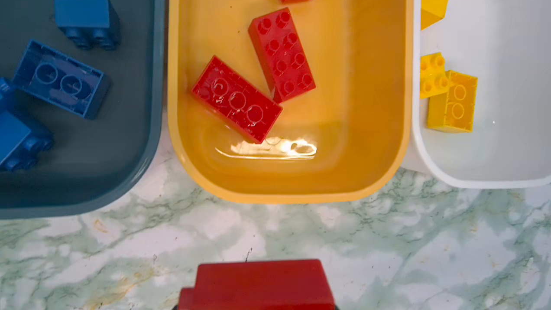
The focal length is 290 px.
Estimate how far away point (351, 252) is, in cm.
26.6
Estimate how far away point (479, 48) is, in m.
0.295
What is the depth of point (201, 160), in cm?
22.5
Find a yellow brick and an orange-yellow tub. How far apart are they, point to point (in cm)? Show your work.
Yellow brick: at (450, 115), depth ≈ 26.3 cm
Orange-yellow tub: at (329, 155), depth ≈ 25.6 cm
Offset in the image plane ≈ 11.5 cm
Depth offset = 26.3 − 25.6 = 0.7 cm
Total distance = √(offset in the image plane² + depth offset²) = √(11.5² + 0.7²) = 11.5 cm
